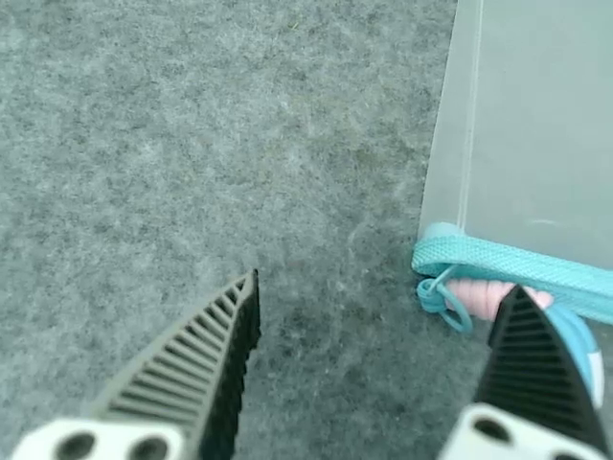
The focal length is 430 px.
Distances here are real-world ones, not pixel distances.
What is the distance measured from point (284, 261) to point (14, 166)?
0.385ft

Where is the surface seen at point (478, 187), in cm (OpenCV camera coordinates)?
(8.2, -2.0, 20.4)

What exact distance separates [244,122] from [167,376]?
14.0 centimetres

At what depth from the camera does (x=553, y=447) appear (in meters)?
0.074

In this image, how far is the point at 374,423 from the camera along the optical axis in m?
0.157

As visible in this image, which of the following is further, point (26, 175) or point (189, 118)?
point (189, 118)

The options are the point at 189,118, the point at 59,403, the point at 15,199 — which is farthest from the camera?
the point at 189,118

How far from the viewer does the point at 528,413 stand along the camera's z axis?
0.294 ft

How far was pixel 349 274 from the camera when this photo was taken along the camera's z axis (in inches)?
7.02

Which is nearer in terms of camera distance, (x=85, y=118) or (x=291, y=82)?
(x=85, y=118)

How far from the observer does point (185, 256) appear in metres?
0.173

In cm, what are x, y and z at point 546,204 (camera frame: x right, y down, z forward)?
(11.5, -1.2, 20.5)

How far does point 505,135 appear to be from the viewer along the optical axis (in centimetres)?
21.8

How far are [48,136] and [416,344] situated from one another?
0.176 m

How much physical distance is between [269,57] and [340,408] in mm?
168

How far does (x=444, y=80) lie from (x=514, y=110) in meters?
0.039

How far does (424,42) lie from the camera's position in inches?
9.42

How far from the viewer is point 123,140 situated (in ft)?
0.622

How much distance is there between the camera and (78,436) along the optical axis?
0.231 ft

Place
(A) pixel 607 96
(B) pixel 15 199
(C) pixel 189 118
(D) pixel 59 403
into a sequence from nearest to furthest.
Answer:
(D) pixel 59 403 → (B) pixel 15 199 → (C) pixel 189 118 → (A) pixel 607 96

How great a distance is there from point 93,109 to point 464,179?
17.2 cm

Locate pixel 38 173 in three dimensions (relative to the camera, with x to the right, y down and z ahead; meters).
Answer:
(-0.109, -0.023, 0.178)

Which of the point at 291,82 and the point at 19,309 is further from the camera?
the point at 291,82
